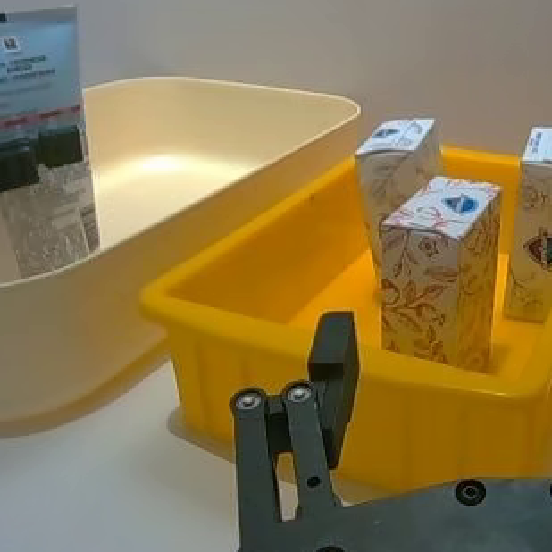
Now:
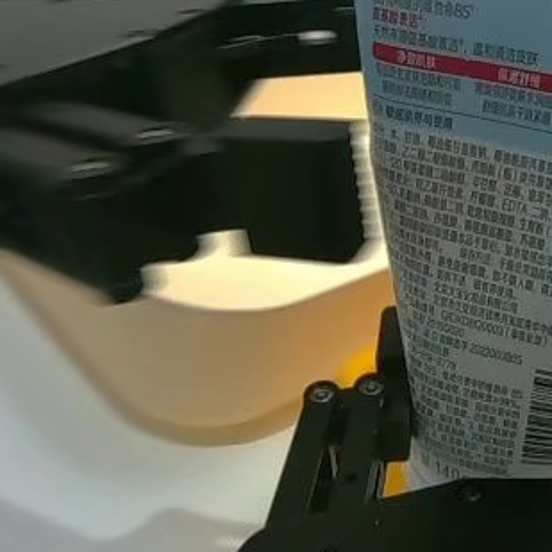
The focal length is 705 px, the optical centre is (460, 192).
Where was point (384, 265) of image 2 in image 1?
[164, 213]
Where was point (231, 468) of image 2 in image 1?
[76, 432]
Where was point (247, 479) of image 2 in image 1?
[94, 434]
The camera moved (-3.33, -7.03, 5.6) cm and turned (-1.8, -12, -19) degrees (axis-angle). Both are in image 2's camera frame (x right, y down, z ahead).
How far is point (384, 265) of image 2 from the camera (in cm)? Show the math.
Same point in image 1: (164, 213)
Lens distortion: small
With the camera's turn undone = (164, 213) rotated by (1.8, 12, 19) degrees = (335, 122)
Disparity in y = 122 - 265 = -143 px
Pixels from centre = 122 - 192 = -70 px
Depth = (focal length * move down - pixels from centre * move ahead) / disparity = (705 * (-7.03) - (-70) * 5.6) / (-143) = (-4956.15 - (-392)) / (-143) = -4564.15 / (-143) = 31.9 cm
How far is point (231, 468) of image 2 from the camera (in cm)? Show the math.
Same point in image 1: (76, 432)
Lens distortion: small
With the camera's turn undone = (76, 432) rotated by (1.8, 12, 19) degrees = (204, 286)
Disparity in y = 286 - 468 = -182 px
Pixels from centre = 286 - 192 = 94 px
Depth = (focal length * move down - pixels from centre * move ahead) / disparity = (705 * (-7.03) - 94 * 5.6) / (-182) = (-4956.15 - 526.4) / (-182) = -5482.55 / (-182) = 30.1 cm
